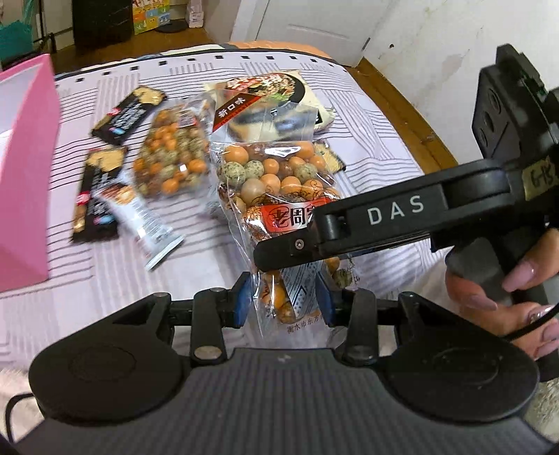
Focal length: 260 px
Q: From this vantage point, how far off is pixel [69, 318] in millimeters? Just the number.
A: 174
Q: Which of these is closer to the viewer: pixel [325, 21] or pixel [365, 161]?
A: pixel [365, 161]
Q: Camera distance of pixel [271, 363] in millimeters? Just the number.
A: 58
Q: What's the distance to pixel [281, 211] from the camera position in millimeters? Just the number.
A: 150
